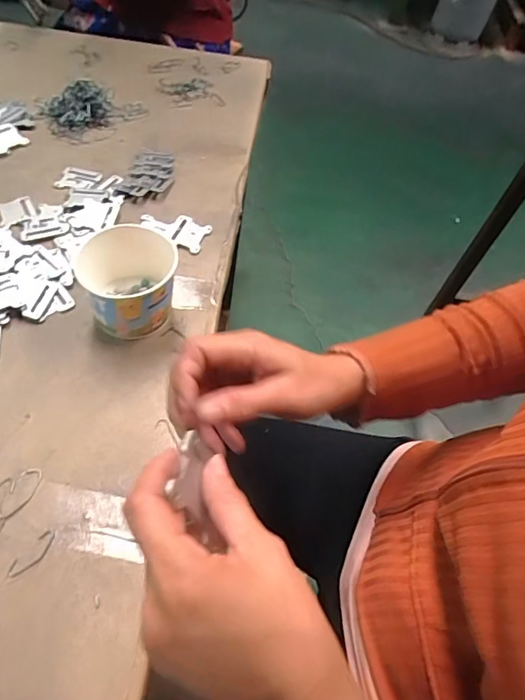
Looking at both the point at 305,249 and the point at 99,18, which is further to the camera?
the point at 305,249

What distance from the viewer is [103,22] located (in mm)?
977

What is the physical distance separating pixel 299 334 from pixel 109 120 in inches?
43.37

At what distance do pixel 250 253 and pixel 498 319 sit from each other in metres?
1.44

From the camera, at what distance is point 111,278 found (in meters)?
0.49

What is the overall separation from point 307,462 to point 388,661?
176mm

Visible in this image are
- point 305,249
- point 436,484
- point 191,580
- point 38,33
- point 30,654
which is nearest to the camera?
point 191,580

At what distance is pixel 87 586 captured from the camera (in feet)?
1.09

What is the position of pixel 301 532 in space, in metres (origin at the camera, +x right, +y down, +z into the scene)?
(0.034, 0.164, 0.423)

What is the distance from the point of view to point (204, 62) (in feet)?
2.75

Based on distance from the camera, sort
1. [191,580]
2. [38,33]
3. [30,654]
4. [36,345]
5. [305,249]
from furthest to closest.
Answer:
[305,249] > [38,33] > [36,345] > [30,654] > [191,580]

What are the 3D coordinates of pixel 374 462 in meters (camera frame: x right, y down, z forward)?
(0.110, 0.112, 0.475)

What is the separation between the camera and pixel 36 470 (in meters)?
0.38

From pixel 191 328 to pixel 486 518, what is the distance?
12.48 inches

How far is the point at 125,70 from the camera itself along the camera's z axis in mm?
768

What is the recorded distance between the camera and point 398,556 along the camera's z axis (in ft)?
1.19

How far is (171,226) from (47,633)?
0.43 meters

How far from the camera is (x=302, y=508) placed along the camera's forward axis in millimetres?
438

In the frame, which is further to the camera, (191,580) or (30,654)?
(30,654)

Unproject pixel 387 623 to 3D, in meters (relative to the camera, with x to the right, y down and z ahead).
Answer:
(0.088, 0.196, 0.341)

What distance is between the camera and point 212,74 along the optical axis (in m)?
0.82

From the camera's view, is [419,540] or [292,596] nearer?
[292,596]

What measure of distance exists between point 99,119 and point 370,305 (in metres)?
1.28
